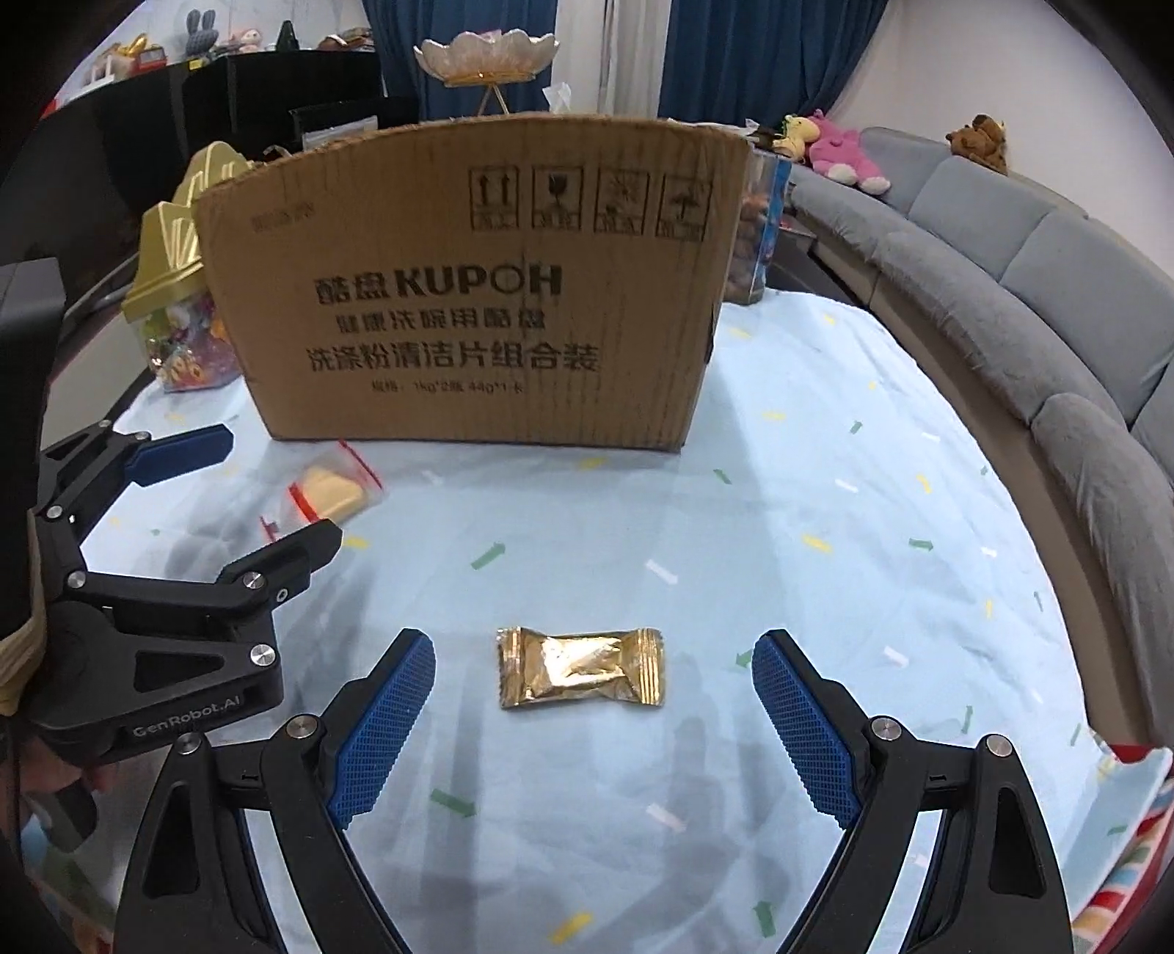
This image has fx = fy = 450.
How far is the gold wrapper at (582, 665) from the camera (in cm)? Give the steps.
Physical size ≈ 5.7 cm
Endpoints: (499, 667), (663, 664)
Apparent size = sqrt((663 - 499)^2 + (667 - 664)^2) = 164 px
Distance = focal length * physical size / apparent size = 450 * 5.7 / 164 = 15.6 cm
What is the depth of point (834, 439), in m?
0.240
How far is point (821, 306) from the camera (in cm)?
36.3
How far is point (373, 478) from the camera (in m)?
0.194
